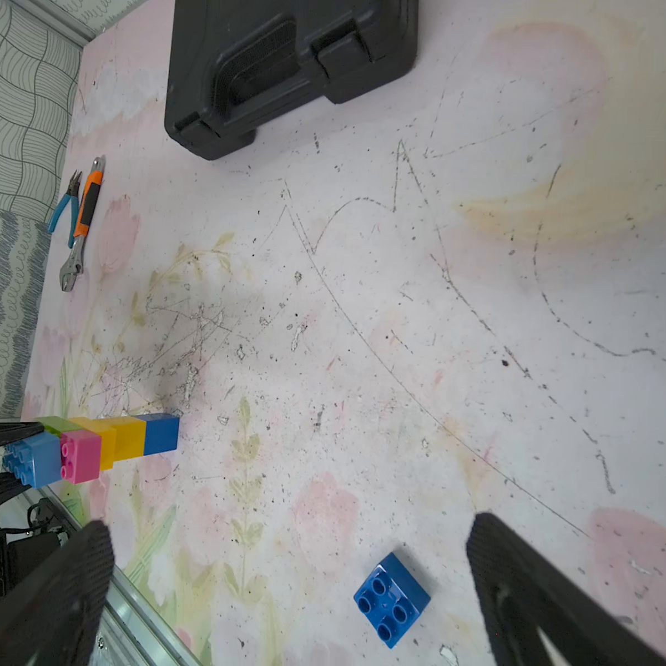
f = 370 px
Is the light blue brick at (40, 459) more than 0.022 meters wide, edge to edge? yes
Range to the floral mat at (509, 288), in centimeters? 22.1 centimeters
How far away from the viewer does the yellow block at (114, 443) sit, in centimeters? 32.3 centimeters
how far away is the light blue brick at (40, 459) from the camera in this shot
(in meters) 0.286 meters
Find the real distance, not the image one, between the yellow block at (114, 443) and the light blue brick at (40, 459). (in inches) 2.1 inches
